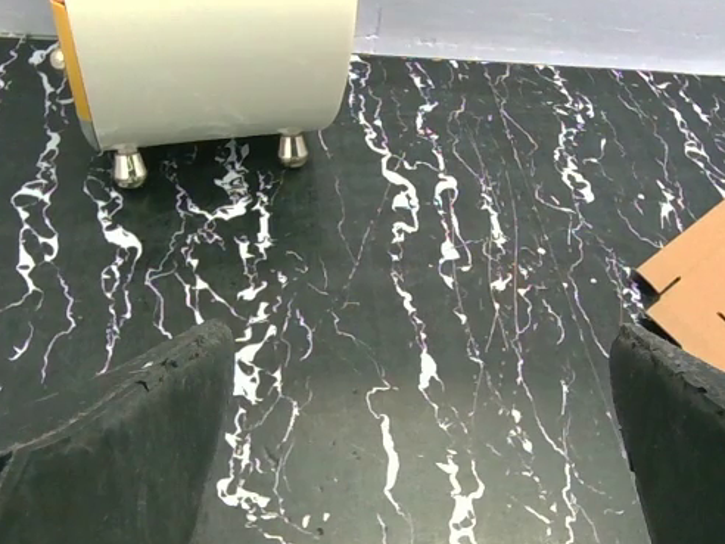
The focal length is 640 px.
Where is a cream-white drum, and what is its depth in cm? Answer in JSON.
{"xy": [204, 14], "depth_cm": 37.1}
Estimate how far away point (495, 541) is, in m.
0.38
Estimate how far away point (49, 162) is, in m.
0.48
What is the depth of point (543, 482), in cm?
41.1
